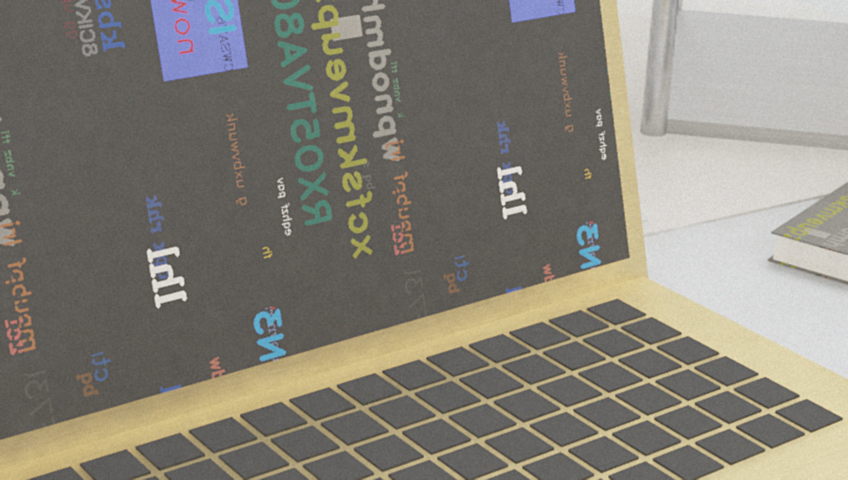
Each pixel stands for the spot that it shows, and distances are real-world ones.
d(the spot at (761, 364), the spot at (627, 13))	0.518 meters
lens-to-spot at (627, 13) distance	1.063 meters
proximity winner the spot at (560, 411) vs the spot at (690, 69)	the spot at (560, 411)
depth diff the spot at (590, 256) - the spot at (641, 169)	-0.161 meters
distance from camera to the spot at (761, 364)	0.582 meters
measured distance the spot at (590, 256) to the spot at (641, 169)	0.171 meters
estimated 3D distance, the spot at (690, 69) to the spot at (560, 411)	0.422 meters
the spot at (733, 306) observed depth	0.655 meters
